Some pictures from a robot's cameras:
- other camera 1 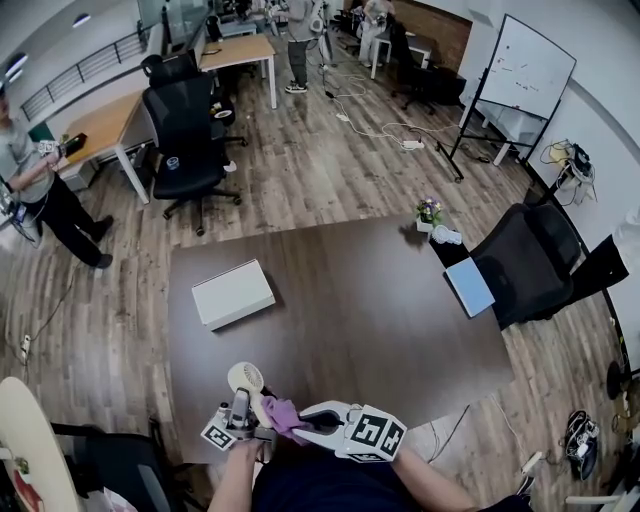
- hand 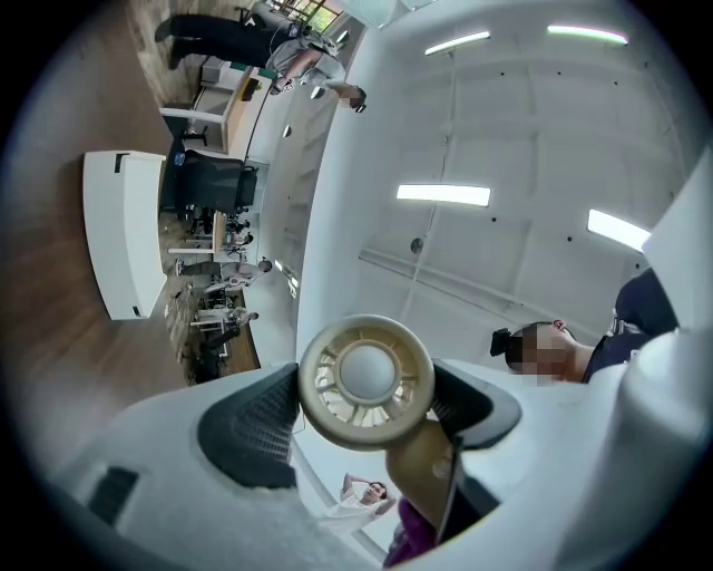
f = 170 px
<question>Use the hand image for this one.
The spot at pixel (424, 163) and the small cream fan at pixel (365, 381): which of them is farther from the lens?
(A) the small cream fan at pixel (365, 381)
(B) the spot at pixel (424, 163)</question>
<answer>B</answer>
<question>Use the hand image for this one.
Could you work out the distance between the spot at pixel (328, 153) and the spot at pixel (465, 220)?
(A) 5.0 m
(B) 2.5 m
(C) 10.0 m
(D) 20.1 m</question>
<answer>B</answer>
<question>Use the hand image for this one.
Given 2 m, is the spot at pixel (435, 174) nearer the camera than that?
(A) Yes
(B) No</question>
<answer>B</answer>
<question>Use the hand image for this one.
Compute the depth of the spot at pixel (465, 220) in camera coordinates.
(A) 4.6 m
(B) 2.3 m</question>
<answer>B</answer>
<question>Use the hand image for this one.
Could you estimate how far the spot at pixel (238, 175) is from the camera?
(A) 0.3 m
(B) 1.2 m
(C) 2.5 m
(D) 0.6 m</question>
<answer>B</answer>
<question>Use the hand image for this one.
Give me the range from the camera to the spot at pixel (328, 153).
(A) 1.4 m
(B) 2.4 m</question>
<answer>B</answer>
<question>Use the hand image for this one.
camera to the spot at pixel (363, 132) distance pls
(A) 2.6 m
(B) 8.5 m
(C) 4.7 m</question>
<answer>A</answer>
